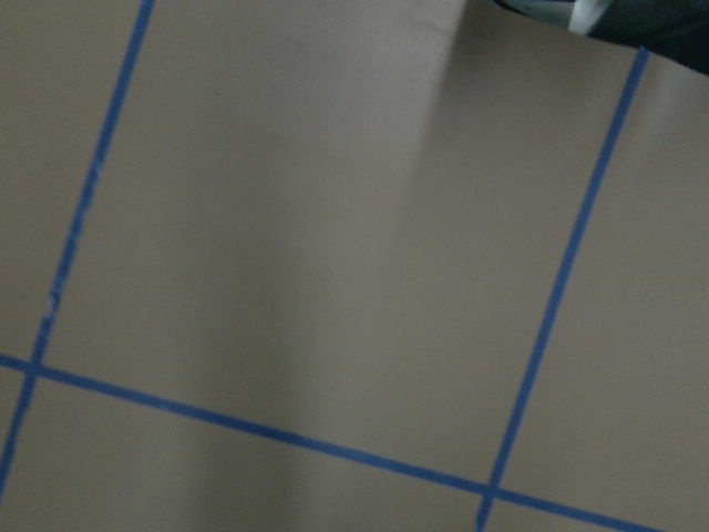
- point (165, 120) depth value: 16.4 inches.
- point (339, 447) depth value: 17.1 inches.
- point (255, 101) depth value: 16.5 inches.
